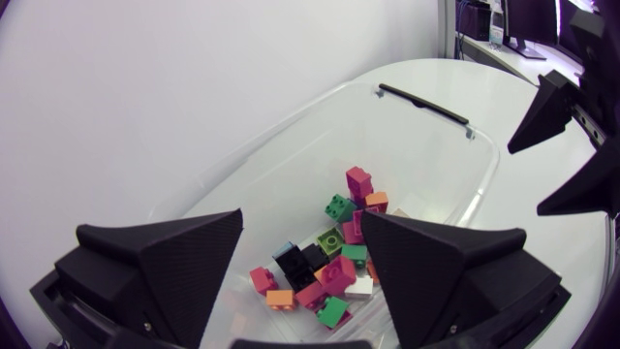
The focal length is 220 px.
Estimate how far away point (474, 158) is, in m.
0.155
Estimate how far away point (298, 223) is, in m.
0.286
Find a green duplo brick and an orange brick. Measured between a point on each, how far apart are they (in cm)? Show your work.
Green duplo brick: pixel (341, 207), depth ~ 28.1 cm
Orange brick: pixel (281, 297), depth ~ 22.0 cm
Offset in the image plane ~ 12.4 cm
Depth offset = 28.1 - 22.0 = 6.1 cm
Total distance = sqrt(offset in the image plane**2 + depth offset**2) = sqrt(12.4**2 + 6.1**2) = 13.8 cm
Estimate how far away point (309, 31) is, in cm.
46.7
